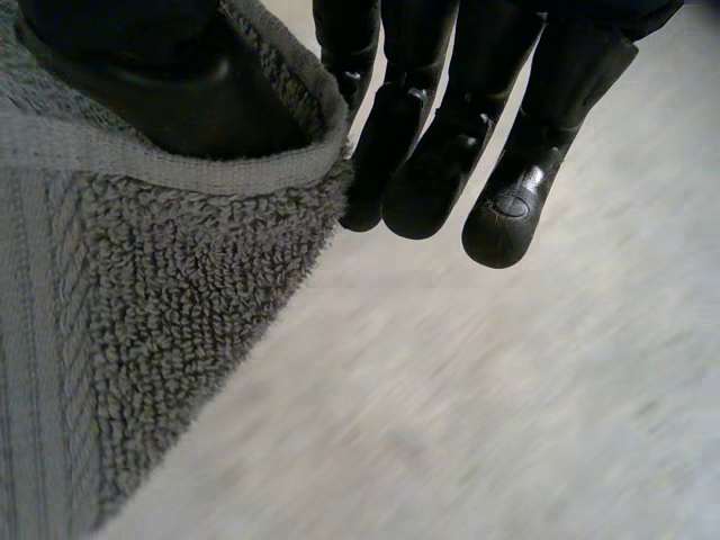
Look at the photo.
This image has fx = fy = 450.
Let me check the distance from the spot at pixel [662, 509] to the spot at pixel [467, 447]. Give it in mm. Digits only. -> 246
Say how far the spot at pixel [473, 422] is from the spot at pixel [405, 336]. Give it in mm. Digits only. -> 128
Estimate how far from the lens the spot at pixel [473, 422] is. Give it in mm. Digits only. -> 526
How much distance separates the camera from the spot at pixel [467, 447] (mm)? Digits only. -> 513
I'd like the distance from the camera to the spot at pixel [704, 353]. Give it in mm. Digits only. -> 630
